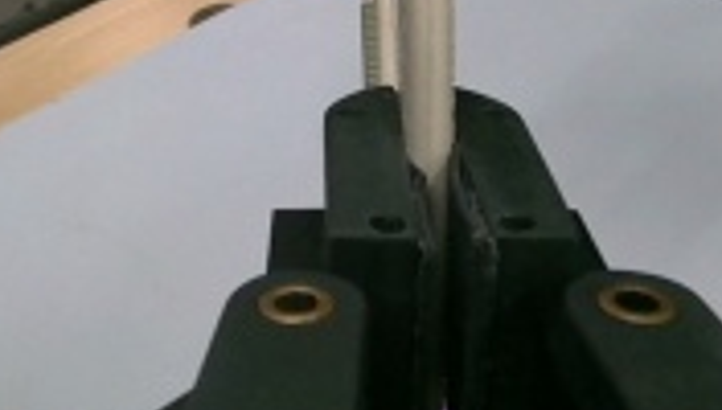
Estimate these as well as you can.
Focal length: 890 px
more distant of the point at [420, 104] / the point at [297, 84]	The point at [297, 84].
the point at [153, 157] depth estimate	19.0 inches.
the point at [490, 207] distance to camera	3.2 inches.
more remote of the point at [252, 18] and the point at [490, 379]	The point at [252, 18].
